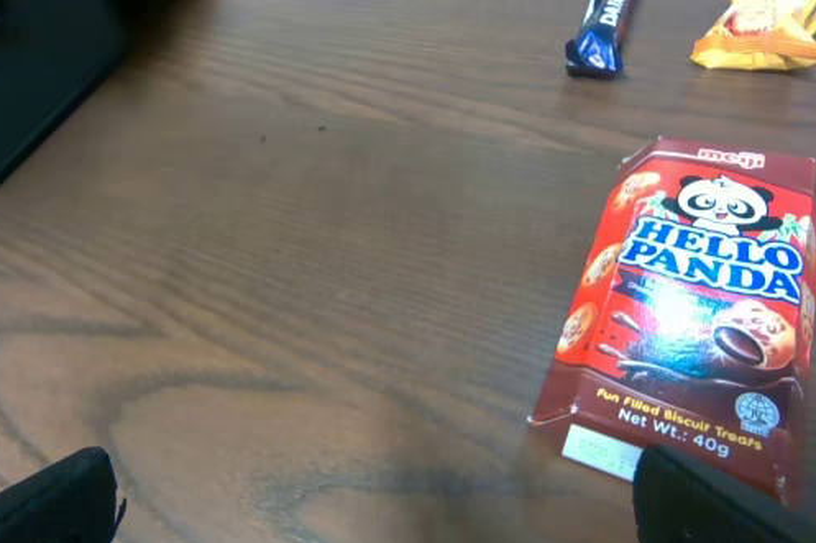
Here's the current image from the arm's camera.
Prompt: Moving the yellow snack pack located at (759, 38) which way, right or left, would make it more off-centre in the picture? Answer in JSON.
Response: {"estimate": "right"}

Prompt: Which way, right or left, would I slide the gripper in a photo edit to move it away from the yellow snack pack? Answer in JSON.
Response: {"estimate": "left"}

